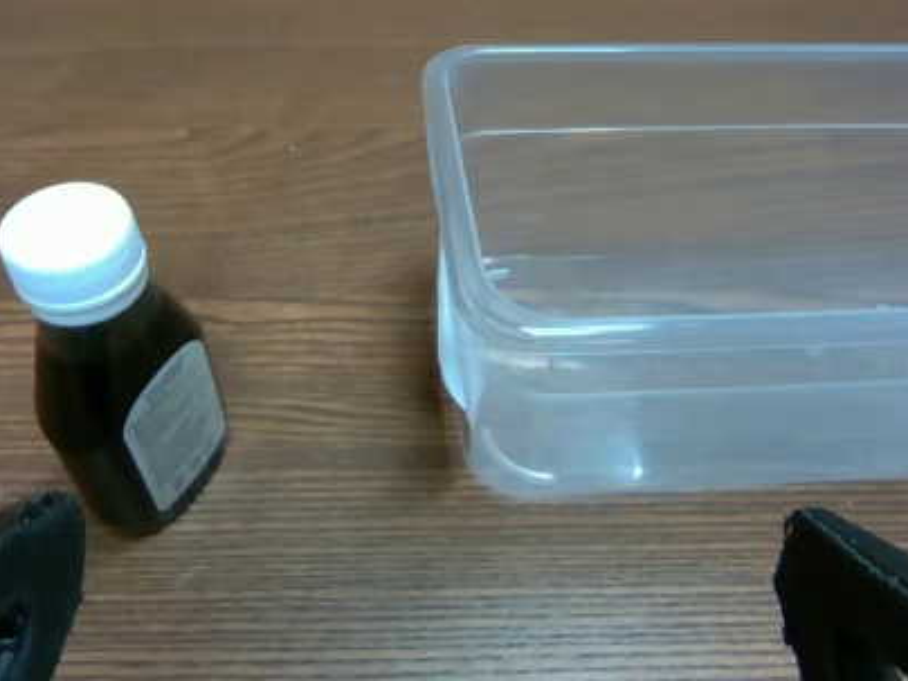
Input: If detections are sorted by top-left-origin y in descending order, which comes first, the dark bottle seen at (129, 407) or the white cap seen at (70, 239)?
Output: the dark bottle
Input: For a grab at the centre of this view, which way should the robot correct to get the white cap seen at (70, 239), right or left?
Output: left
